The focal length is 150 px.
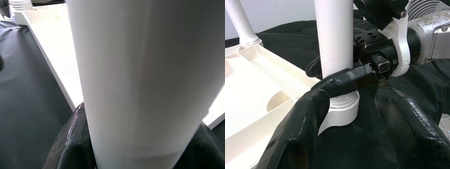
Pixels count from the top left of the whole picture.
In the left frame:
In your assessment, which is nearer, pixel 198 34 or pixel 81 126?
pixel 198 34

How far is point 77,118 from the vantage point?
66 millimetres

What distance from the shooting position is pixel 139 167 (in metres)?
0.057

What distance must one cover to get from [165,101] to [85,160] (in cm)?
3.9

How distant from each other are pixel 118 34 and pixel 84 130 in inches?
1.57

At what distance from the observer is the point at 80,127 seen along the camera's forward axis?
6.2 centimetres

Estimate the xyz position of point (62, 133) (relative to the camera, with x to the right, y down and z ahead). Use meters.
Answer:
(-0.020, 0.020, 0.061)

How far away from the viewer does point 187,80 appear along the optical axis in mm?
45

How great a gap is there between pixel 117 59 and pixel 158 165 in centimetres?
4.4

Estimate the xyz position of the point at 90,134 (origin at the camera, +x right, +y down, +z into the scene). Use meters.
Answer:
(-0.009, 0.020, 0.061)

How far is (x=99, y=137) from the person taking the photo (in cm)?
5.7

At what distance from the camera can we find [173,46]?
40 millimetres

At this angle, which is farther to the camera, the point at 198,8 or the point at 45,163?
the point at 45,163

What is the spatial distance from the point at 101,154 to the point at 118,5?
0.053 m

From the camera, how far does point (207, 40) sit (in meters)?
0.039

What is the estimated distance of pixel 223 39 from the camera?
0.127 ft

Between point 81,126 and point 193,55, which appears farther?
point 81,126
